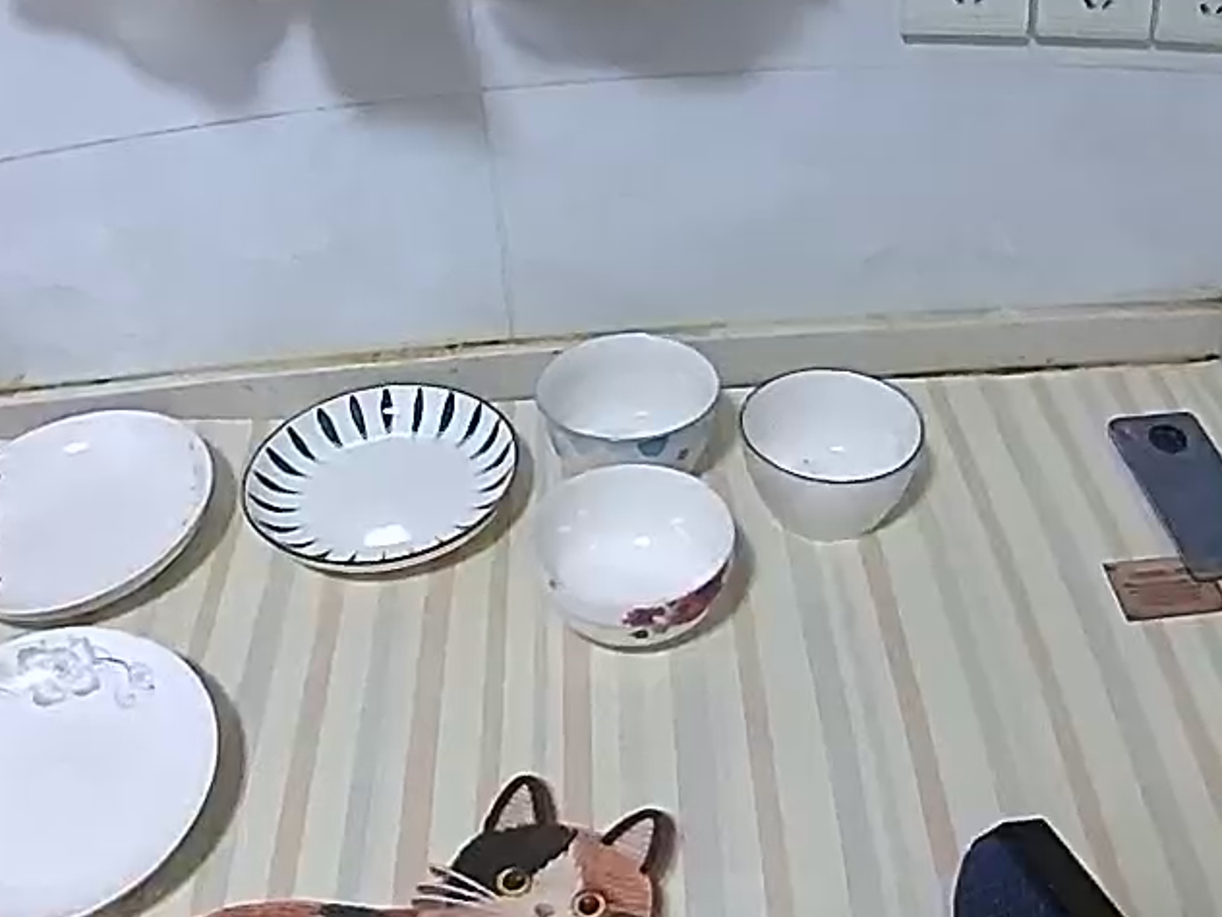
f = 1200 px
Is the horizontal gap from the phone to the right edge bigger than half the image width?
Answer:
no
Reading the photo right to left like a line of Arabic text, do you come to the flower-rimmed plate near [78, 513] after or before the photo's centre?
Answer:
after
Once the photo is flipped top to bottom, which side of the frame holds the plain white plate near [49, 780], left or right?
Answer:
left
Starting at the middle of the photo, does the path to the flower-rimmed plate near [78, 513] head towards or away from the right border?
Answer:
away from
